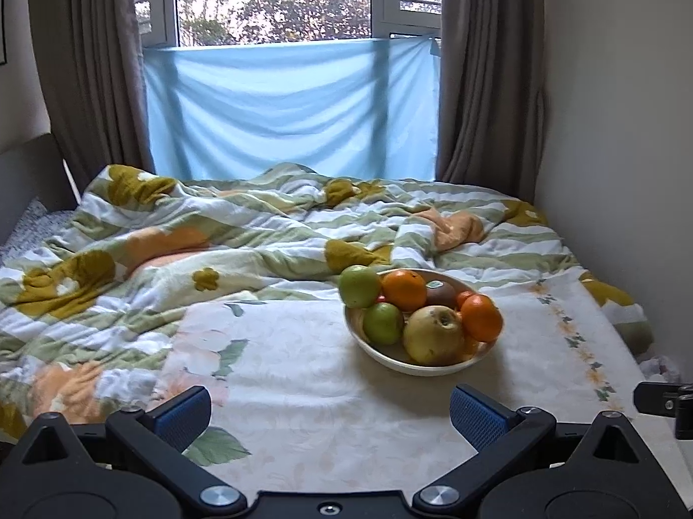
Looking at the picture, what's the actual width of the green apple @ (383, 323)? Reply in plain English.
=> Around 4.6 centimeters across.
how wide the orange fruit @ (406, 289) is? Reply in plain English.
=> roughly 5.4 centimeters
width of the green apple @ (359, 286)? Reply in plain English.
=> I'd estimate 4.9 centimeters.
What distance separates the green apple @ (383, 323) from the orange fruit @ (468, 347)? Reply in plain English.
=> Roughly 10.2 centimeters in a straight line.
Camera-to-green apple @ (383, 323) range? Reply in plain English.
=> About 41.6 centimeters.
